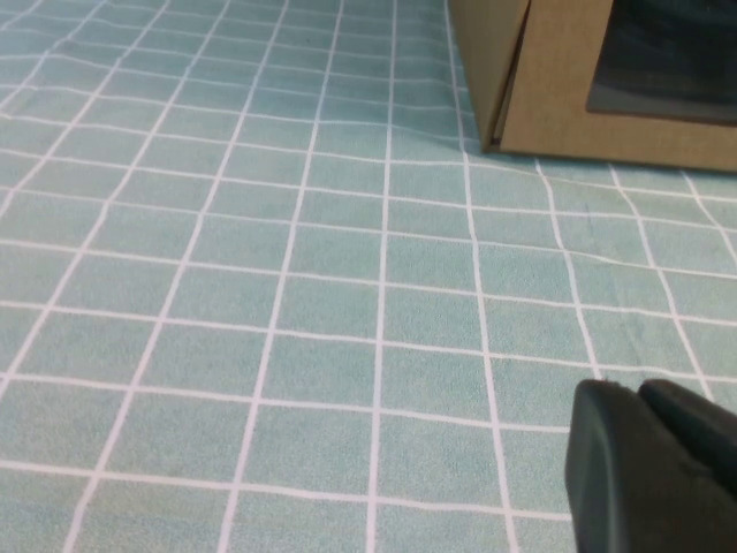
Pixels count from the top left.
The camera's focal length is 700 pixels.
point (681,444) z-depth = 0.10 meters
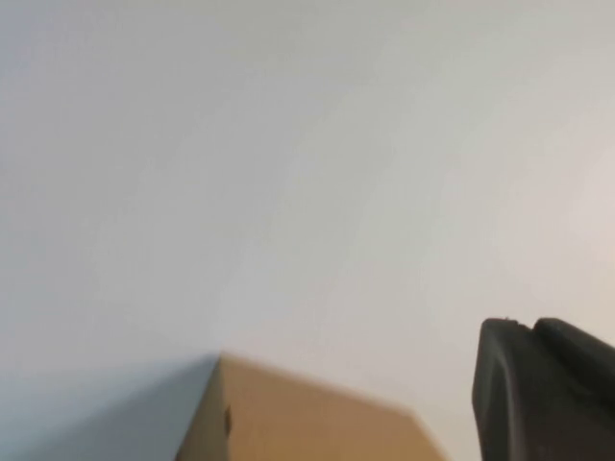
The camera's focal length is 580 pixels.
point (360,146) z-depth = 0.42 meters
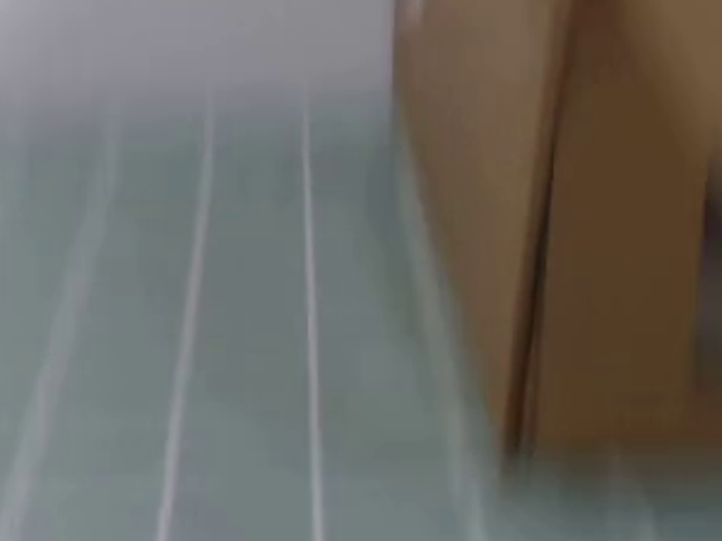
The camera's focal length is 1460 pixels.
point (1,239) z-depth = 0.57 meters
